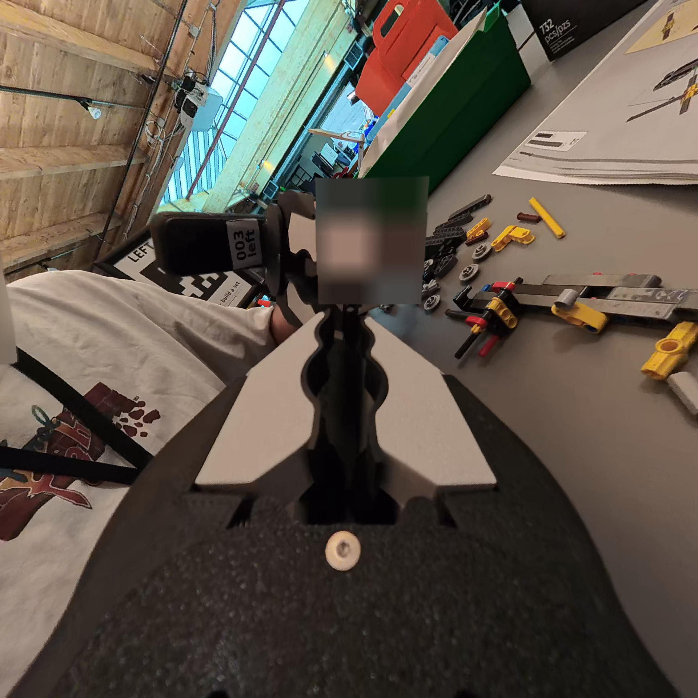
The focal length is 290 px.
i need the depth for the spot at pixel 496,676 -> Judging by eye, the spot at pixel 496,676 is 38 millimetres from the camera.
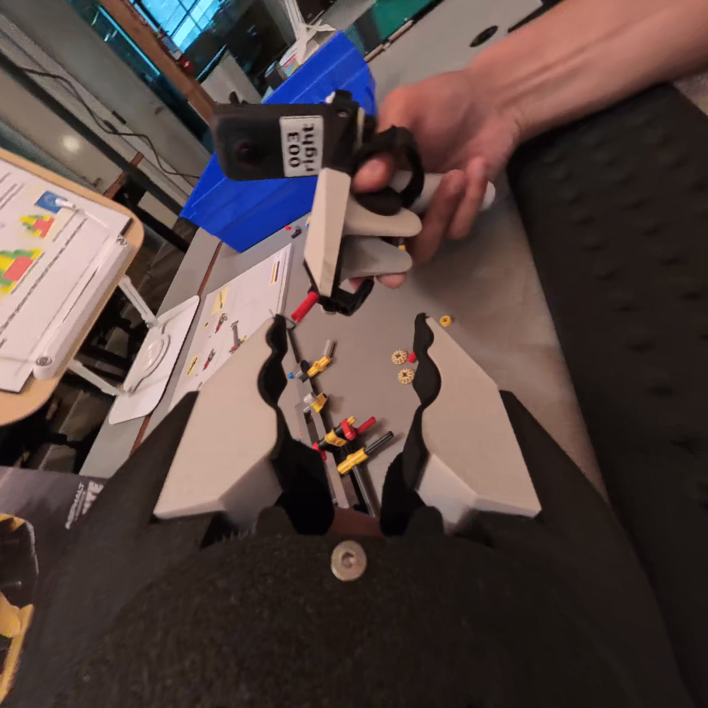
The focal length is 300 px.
i need the depth for the spot at pixel 157,329 -> Judging by eye, the spot at pixel 157,329 is 568 millimetres from the camera.
